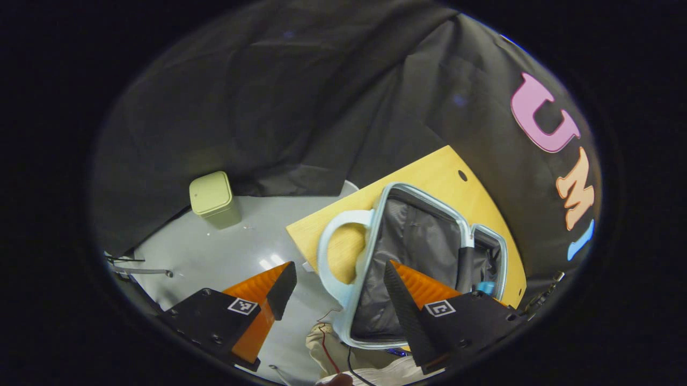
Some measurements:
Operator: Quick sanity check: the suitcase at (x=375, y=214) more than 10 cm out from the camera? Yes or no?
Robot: Yes
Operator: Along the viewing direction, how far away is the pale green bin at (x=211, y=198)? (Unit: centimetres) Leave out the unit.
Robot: 54.0
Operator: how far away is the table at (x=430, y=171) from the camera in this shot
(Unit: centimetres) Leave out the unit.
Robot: 45.9
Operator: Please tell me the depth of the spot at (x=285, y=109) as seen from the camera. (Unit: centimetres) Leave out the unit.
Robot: 49.2
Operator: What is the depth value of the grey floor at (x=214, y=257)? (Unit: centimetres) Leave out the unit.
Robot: 63.5
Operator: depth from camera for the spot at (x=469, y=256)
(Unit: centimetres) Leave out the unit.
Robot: 24.5
